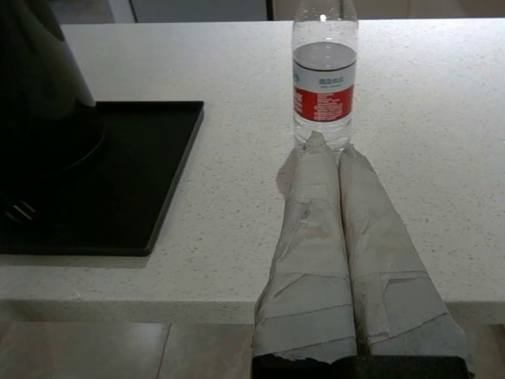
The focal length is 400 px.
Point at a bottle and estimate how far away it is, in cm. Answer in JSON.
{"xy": [326, 19], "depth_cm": 34.2}
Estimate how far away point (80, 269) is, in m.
0.35
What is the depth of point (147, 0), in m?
1.69
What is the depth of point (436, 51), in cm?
63.5
